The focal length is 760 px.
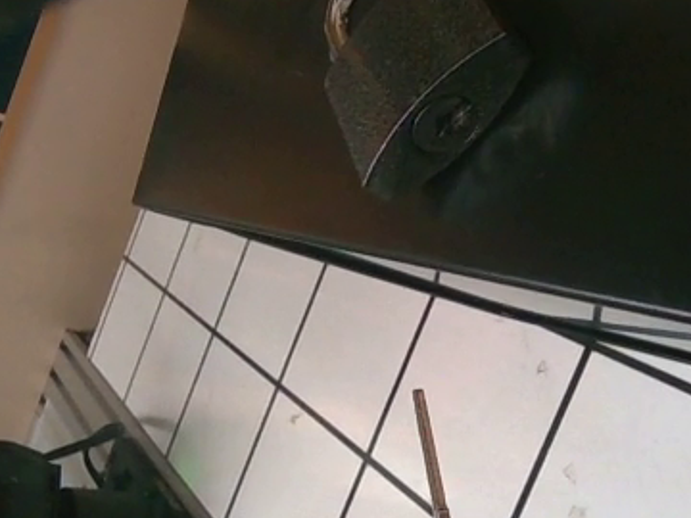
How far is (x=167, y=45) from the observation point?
750 millimetres

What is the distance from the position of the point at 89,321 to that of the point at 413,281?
0.49m

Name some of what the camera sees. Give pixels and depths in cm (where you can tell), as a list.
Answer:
- padlock (417, 79): 11.4 cm
- key (440, 486)

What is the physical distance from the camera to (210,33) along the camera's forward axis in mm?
220

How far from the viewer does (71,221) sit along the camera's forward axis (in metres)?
0.76

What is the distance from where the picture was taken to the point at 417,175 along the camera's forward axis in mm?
122

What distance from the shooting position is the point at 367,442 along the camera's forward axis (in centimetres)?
38.6

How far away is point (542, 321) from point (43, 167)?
1.821 feet

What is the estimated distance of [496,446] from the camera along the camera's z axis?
31.9 centimetres

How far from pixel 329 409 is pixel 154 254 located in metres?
0.30

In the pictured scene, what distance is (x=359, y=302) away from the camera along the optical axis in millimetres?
425

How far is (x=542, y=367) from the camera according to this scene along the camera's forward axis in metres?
0.31

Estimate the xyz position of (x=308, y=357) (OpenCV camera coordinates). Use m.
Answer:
(-0.021, 0.058, 0.448)

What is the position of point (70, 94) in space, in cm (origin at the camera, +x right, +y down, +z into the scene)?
(-24.2, -14.4, 72.7)

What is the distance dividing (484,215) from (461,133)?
0.01 meters

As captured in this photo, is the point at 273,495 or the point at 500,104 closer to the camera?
the point at 500,104

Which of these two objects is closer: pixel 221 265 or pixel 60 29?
pixel 221 265
